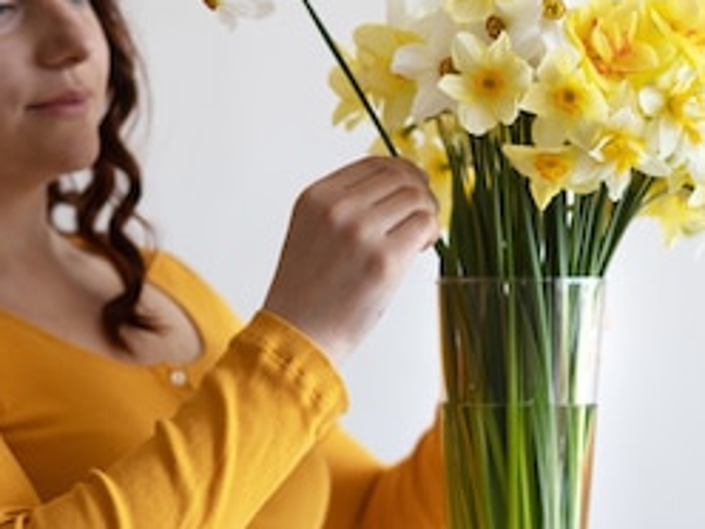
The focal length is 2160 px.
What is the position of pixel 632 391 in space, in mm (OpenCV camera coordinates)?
(330, 149, 2540)

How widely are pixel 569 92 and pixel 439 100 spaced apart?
0.08 metres

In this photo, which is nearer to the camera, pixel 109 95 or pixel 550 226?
pixel 550 226

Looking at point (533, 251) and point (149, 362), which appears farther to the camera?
point (149, 362)

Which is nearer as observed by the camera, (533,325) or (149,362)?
(533,325)

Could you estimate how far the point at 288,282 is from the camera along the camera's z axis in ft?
4.22

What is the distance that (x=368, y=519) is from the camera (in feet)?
5.75

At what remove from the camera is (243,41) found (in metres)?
2.47

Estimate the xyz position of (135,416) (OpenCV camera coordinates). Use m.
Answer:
(-0.15, 0.10, 1.46)

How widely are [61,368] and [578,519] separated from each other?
37 cm

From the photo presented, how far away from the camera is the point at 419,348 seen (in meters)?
2.49

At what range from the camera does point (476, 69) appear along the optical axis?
1240mm

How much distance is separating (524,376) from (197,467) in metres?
0.21

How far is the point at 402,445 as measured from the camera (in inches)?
97.8

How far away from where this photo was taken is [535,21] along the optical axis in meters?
1.24

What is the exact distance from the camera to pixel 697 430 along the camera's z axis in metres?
2.56

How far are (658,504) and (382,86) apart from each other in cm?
135

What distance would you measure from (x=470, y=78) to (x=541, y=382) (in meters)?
0.19

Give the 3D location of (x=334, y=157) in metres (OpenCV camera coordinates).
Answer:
(-0.02, -0.12, 2.48)

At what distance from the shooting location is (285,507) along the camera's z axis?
4.91 ft

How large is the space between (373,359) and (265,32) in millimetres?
395
